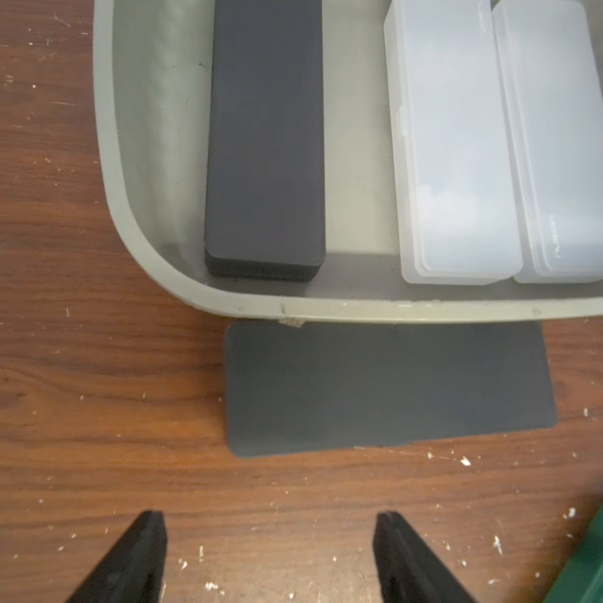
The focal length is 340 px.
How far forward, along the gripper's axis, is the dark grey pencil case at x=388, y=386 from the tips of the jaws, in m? 0.094 m
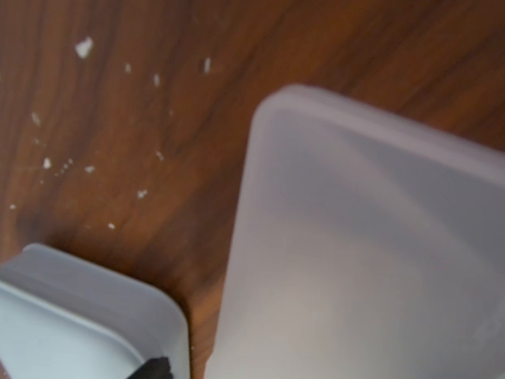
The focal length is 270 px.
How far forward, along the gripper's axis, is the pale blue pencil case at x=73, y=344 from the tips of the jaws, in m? 0.012 m
